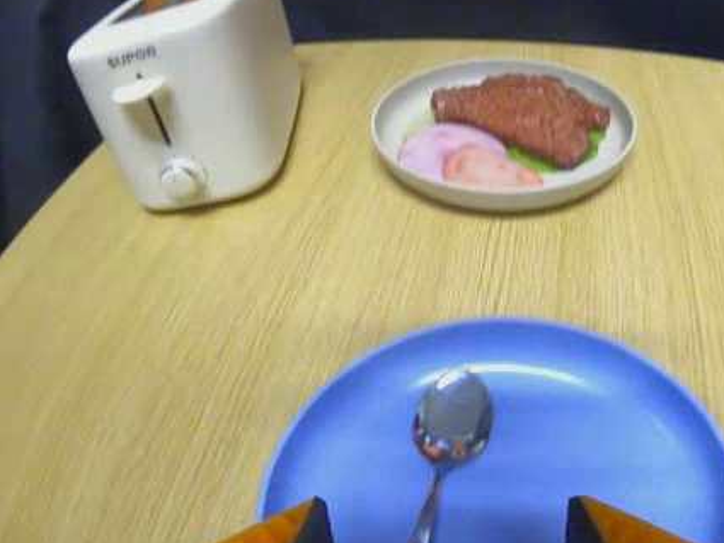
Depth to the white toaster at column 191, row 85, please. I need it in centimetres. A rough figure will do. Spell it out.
Thirty-three centimetres.
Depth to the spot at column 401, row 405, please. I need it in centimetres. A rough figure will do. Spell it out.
Twenty-six centimetres.
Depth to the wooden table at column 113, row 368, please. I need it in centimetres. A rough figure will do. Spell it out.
Thirty-two centimetres.
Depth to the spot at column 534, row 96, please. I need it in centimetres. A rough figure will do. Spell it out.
Forty-one centimetres.
